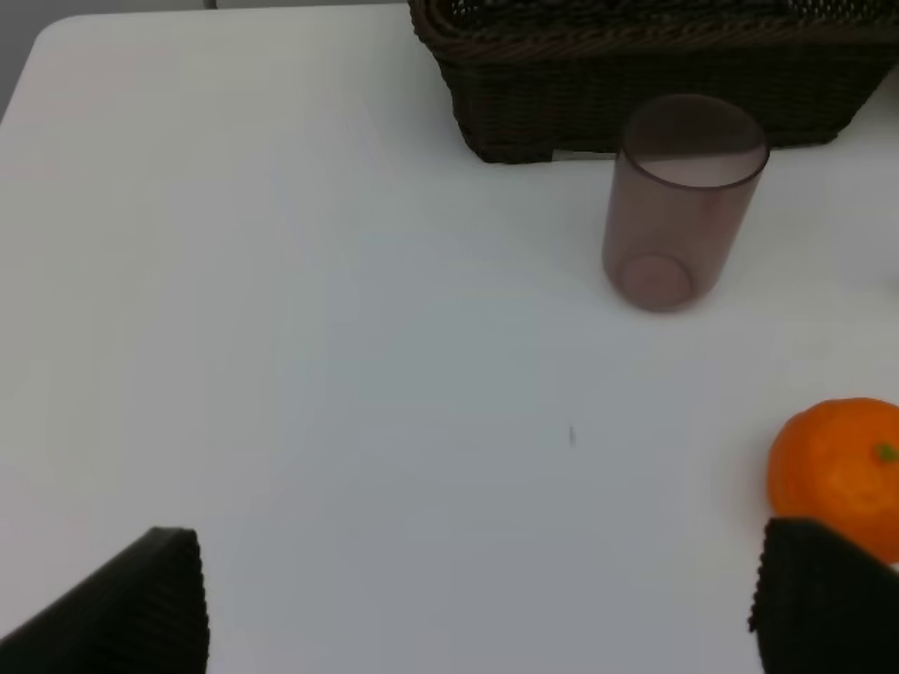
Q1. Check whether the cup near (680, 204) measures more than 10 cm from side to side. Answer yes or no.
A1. no

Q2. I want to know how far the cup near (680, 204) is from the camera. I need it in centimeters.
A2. 39.8 cm

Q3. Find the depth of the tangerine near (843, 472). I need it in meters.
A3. 0.358 m

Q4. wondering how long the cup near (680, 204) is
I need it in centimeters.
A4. 11.6 cm

